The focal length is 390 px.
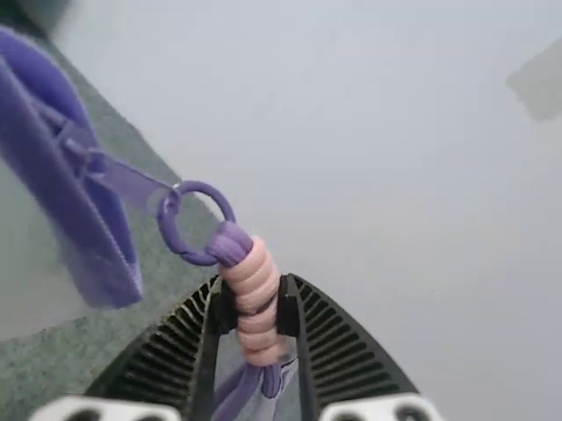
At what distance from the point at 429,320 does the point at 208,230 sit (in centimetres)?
28.1

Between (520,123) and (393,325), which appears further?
(393,325)

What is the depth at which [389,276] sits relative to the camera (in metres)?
0.467

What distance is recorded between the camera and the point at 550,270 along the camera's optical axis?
1.353ft

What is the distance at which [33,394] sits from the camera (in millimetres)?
238

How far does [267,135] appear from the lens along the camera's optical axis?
1.505 ft

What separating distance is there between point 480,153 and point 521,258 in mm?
121

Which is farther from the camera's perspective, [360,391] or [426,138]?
[426,138]

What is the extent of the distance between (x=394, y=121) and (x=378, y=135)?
0.072 feet

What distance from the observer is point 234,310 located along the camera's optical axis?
11.8 cm

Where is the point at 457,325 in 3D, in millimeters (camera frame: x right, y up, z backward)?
(194, -133, -462)

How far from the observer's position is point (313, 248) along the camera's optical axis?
1.589ft

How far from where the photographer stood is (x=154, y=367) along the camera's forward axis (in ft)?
0.280

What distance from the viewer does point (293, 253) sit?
1.621 ft

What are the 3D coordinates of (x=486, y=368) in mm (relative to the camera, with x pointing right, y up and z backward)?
(231, -186, -467)

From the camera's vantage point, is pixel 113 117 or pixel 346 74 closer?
pixel 346 74

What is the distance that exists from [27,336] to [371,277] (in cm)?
34.5

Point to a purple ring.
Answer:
[194, 224]
